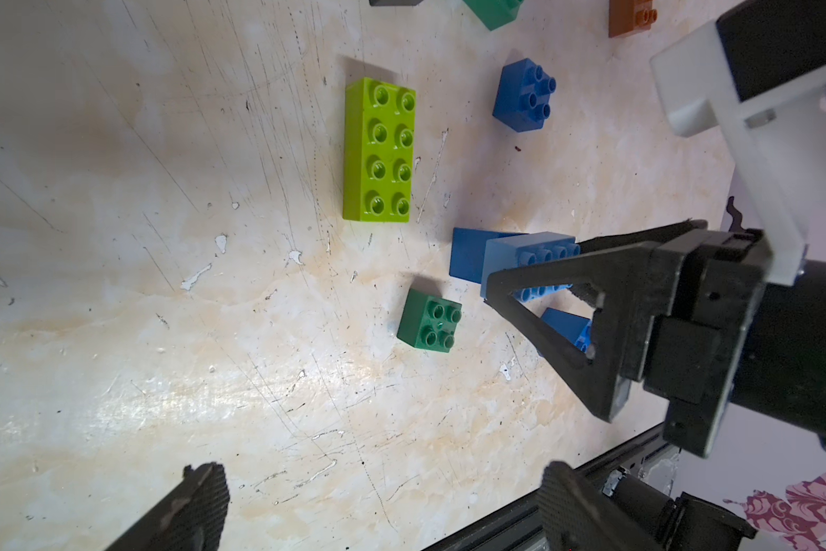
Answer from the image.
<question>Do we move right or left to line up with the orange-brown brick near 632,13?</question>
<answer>From what I can see, right.</answer>
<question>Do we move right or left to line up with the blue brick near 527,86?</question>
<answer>From what I can see, right.</answer>
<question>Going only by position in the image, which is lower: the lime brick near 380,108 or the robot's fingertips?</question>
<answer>The robot's fingertips are lower in the image.</answer>
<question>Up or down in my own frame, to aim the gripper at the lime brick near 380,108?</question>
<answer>Move the gripper up.</answer>
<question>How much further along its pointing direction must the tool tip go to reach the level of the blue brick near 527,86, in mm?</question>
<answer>Estimated 196 mm.</answer>
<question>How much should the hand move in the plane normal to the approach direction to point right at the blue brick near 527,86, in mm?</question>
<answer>It's 96 mm right and 93 mm up.</answer>
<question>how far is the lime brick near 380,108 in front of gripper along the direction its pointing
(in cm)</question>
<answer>Approx. 12.7 cm.</answer>
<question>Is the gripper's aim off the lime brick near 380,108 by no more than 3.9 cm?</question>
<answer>No</answer>
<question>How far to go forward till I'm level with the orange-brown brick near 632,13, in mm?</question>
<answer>286 mm in the pointing direction.</answer>
